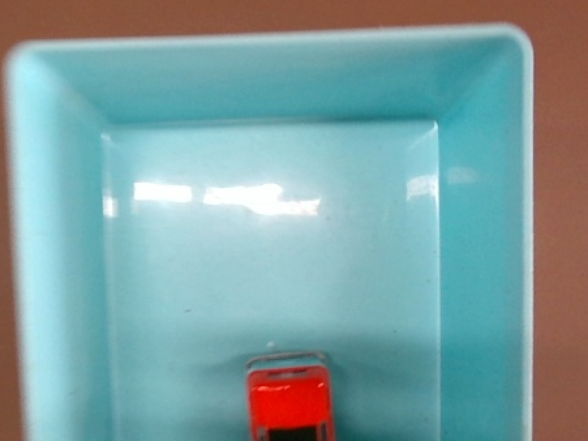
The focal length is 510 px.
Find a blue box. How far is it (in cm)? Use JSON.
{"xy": [230, 200], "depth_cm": 32.9}
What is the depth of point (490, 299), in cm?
26.9
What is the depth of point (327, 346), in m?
0.335
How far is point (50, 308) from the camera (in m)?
0.259
